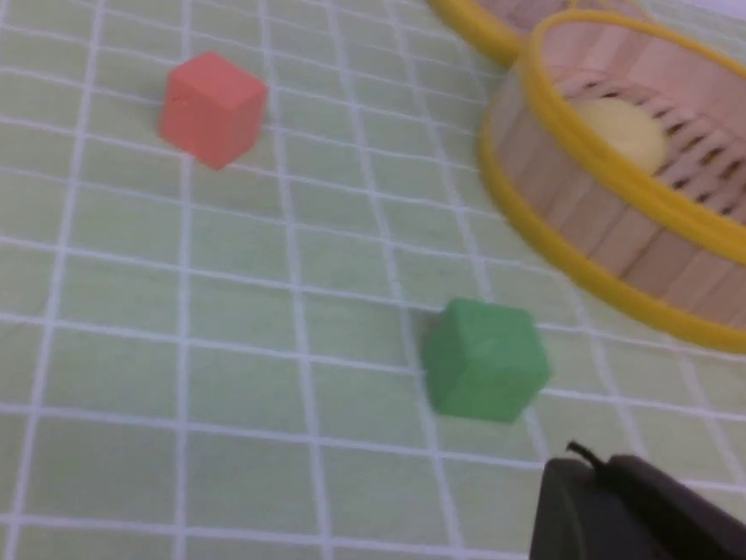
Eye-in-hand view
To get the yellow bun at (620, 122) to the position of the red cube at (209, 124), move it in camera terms 20cm left, 1cm down and 4cm back.
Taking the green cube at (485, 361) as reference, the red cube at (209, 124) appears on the left side in the photo.
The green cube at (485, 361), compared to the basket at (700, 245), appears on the left side in the image.
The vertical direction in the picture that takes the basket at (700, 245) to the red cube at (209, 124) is up.
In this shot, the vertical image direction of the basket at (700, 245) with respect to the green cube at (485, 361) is up.
